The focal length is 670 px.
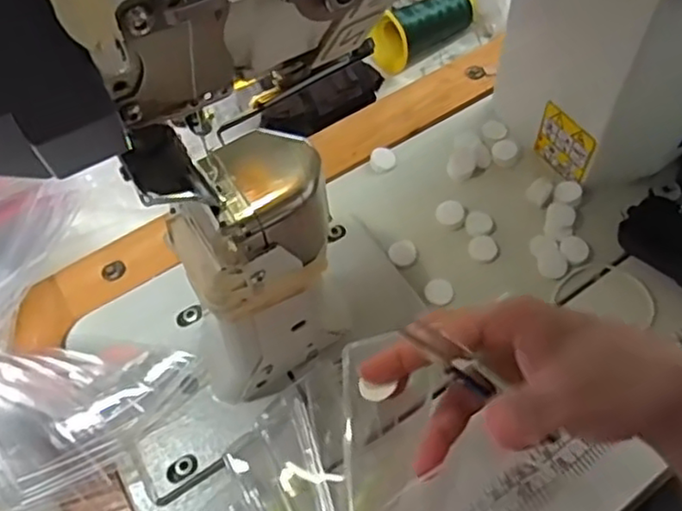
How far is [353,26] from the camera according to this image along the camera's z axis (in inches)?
9.28

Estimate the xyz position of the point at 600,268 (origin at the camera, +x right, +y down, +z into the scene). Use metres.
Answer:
(0.187, 0.008, 0.475)

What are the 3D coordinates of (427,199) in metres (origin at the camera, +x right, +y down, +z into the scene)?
(0.067, -0.045, 0.508)

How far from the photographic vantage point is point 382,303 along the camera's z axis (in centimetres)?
46.0

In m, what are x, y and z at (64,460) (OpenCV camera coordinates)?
(-0.157, 0.114, 0.417)

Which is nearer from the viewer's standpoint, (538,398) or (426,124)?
(538,398)

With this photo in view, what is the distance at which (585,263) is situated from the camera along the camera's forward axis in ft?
1.56

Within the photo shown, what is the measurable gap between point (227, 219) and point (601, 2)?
0.875 feet

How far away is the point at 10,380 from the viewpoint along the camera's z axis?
1.428 feet

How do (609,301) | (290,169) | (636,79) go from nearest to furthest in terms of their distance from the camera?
(290,169) < (636,79) < (609,301)

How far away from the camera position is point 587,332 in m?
0.32

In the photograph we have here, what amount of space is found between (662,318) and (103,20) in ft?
1.34

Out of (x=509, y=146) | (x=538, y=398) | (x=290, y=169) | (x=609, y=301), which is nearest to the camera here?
(x=538, y=398)

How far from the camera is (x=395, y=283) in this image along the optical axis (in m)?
0.47

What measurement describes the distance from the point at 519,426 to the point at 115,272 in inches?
12.81

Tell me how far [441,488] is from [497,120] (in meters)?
0.29

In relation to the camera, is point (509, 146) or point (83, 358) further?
point (509, 146)

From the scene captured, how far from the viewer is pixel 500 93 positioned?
0.53 metres

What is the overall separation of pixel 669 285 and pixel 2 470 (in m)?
0.43

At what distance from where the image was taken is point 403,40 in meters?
0.59

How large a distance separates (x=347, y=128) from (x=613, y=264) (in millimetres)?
241

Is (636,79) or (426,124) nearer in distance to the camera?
(636,79)

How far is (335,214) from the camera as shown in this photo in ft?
1.64
